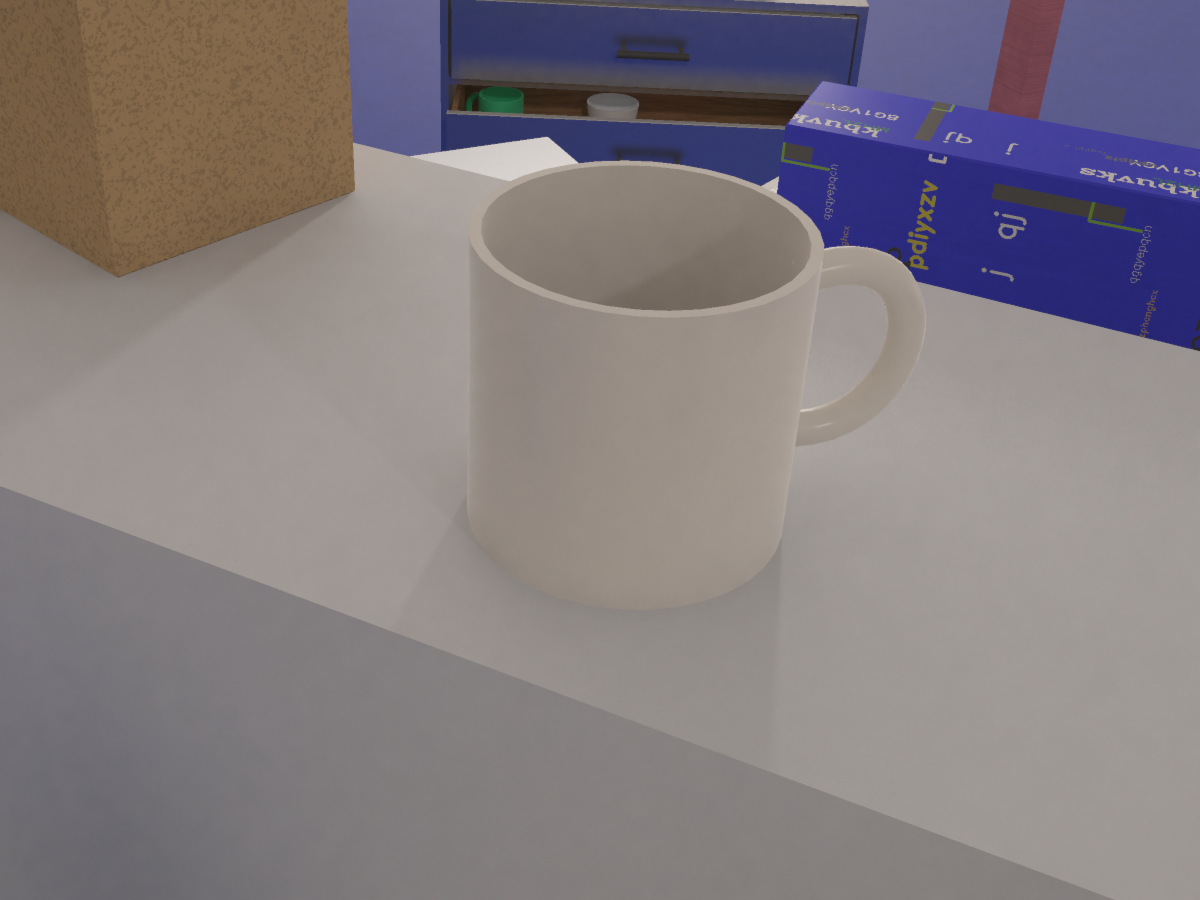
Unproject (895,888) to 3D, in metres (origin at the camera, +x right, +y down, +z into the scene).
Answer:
(0.063, 0.094, 0.317)

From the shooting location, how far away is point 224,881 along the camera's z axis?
1.431 feet

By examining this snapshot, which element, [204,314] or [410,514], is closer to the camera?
[410,514]

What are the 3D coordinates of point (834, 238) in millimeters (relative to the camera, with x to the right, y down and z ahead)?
(93, -84, 587)

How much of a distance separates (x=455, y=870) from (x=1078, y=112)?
11.924 ft

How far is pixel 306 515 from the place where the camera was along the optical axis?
0.383 metres

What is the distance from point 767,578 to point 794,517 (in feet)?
0.092

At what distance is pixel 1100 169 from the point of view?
0.549 metres

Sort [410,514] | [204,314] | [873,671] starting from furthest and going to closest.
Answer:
[204,314] → [410,514] → [873,671]

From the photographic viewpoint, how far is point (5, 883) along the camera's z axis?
1.635 feet

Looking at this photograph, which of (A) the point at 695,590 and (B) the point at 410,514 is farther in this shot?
(B) the point at 410,514

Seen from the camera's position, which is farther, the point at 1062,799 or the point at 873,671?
the point at 873,671

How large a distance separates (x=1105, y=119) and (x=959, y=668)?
359.7cm

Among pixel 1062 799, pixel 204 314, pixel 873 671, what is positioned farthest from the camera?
pixel 204 314

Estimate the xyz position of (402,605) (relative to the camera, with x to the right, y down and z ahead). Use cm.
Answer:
(-4.7, 3.7, 35.6)

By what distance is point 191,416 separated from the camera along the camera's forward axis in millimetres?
419

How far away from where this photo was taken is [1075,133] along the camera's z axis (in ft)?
1.896

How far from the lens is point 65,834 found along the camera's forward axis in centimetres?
46.4

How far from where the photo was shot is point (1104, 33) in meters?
4.215

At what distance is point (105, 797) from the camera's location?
0.442 meters

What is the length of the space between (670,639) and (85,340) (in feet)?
0.706

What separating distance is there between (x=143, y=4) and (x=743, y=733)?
0.290m

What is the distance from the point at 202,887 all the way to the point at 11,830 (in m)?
0.079
